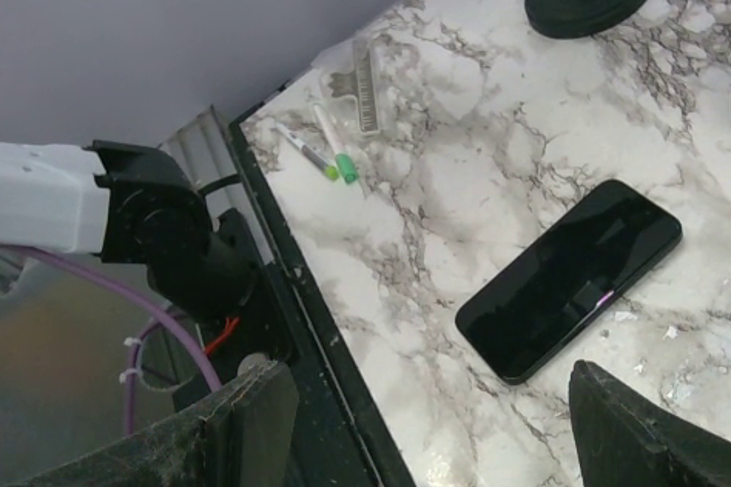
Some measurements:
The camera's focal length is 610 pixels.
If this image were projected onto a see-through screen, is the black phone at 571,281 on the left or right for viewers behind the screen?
left
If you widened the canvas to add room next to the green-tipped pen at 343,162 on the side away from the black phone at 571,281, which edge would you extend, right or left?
left
